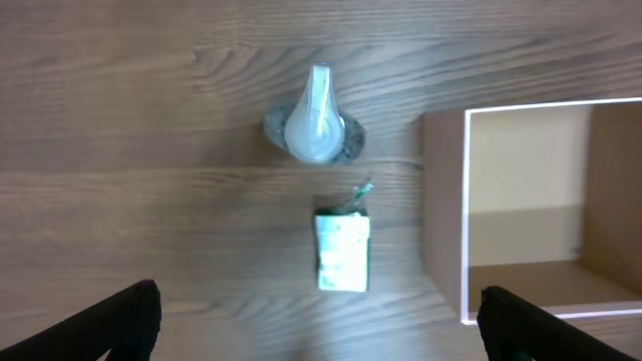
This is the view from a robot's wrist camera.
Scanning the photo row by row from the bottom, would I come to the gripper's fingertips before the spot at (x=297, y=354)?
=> no
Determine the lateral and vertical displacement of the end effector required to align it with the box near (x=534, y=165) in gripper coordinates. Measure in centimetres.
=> right by 23.9 centimetres and down by 7.2 centimetres
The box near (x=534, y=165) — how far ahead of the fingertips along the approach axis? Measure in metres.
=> approx. 0.265 metres
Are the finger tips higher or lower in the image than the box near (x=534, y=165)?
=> lower
